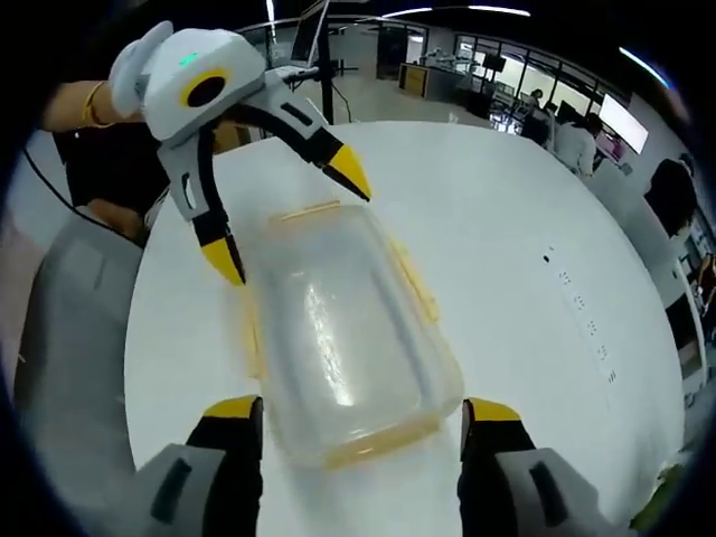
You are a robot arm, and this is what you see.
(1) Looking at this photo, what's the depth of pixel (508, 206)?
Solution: 31.9 cm
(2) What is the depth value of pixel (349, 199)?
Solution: 30.4 cm
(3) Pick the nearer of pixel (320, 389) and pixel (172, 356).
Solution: Pixel (320, 389)
